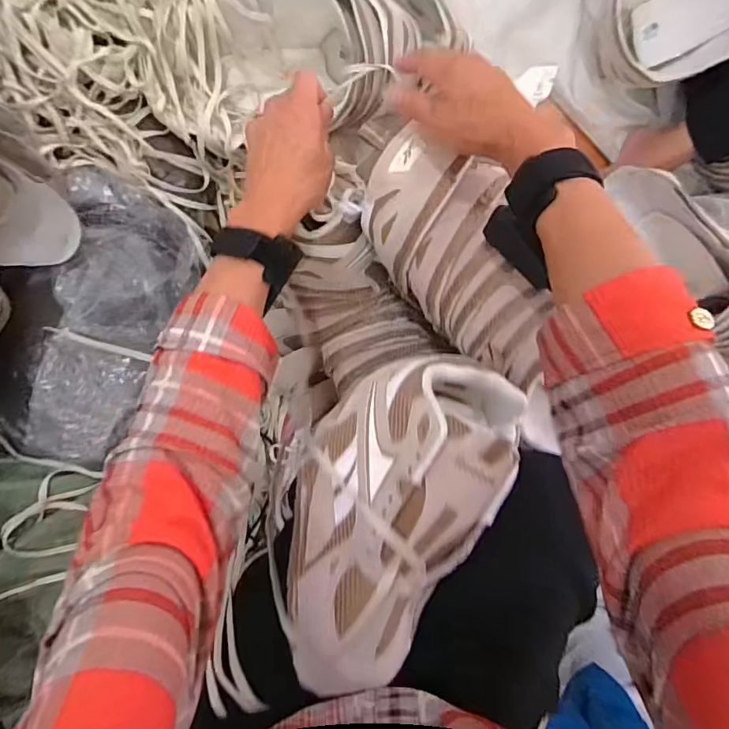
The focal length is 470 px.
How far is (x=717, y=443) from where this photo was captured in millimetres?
218

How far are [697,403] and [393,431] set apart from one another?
0.170 metres

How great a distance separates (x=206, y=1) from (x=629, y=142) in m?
0.628

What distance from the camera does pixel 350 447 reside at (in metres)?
0.340

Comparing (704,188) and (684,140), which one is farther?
(704,188)

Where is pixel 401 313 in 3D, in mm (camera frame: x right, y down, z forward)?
(39, -53, 491)

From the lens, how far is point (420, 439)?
303mm

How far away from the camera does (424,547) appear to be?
321 mm

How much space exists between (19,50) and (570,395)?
2.238 ft

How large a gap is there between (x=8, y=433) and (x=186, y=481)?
43.4 cm

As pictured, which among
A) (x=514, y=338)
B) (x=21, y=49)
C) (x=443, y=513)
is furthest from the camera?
(x=21, y=49)

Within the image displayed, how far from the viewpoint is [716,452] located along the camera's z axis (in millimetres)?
217

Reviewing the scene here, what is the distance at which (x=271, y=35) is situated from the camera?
59.0 centimetres

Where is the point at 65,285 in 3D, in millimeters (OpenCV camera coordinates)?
(-345, -91, 549)

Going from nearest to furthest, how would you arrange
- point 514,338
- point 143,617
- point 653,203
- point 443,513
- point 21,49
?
1. point 143,617
2. point 443,513
3. point 514,338
4. point 21,49
5. point 653,203

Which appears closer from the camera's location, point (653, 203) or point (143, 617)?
point (143, 617)

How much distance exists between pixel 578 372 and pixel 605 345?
0.94 inches

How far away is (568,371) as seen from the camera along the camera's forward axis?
0.281 metres

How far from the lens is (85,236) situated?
56.7 centimetres

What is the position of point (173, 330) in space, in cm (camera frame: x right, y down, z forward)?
(-12.6, -2.2, 31.1)

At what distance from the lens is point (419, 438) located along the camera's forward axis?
30.4cm

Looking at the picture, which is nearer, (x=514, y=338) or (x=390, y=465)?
(x=390, y=465)

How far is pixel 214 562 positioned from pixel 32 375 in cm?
42.0
